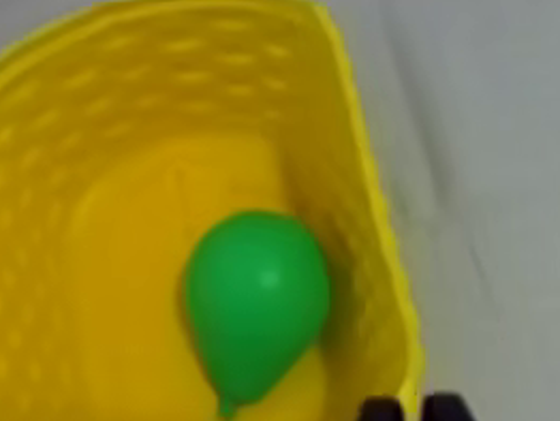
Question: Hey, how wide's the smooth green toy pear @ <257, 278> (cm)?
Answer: Roughly 6.2 cm.

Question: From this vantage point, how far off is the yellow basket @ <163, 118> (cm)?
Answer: Looks like 40.4 cm.

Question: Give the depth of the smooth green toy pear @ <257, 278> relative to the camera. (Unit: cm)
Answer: Around 34.3 cm.

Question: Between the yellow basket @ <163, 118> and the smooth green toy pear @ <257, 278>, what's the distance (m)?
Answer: Roughly 0.118 m.

